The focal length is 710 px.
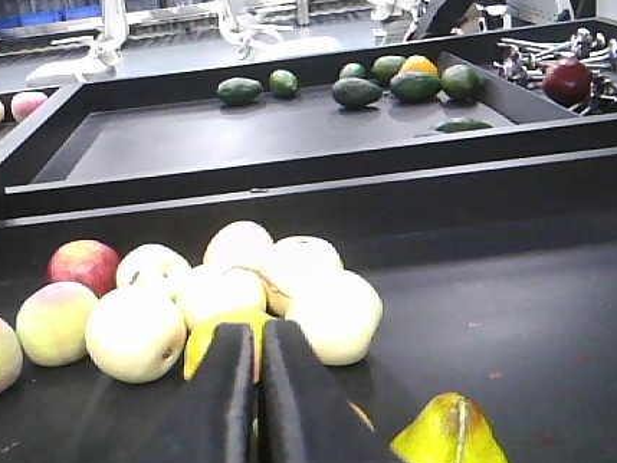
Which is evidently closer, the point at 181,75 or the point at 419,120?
the point at 419,120

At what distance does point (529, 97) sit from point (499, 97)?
0.353 feet

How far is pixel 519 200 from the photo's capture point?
85.4 cm

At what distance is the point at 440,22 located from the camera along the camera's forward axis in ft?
8.338

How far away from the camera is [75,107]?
4.846ft

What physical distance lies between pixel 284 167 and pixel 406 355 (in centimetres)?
37.1

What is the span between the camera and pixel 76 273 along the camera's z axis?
71.5 cm

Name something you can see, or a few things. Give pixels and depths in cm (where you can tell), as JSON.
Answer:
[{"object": "lemon", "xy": [203, 342]}, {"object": "black display tray", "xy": [541, 306], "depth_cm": 68.7}]

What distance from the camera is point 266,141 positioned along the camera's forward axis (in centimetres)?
125.0

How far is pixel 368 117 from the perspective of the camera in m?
1.331

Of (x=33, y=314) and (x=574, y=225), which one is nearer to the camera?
(x=33, y=314)

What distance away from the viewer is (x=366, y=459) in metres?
0.080

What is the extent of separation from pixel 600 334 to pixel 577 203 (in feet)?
0.852

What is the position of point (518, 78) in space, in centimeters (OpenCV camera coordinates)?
(39.7, -29.3, 138.5)

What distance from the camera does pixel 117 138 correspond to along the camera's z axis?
136.4 centimetres

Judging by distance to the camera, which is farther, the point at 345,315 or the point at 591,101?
the point at 591,101

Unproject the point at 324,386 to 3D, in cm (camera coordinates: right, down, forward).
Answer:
(0.2, 2.1, 9.7)

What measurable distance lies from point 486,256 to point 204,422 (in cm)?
73.4
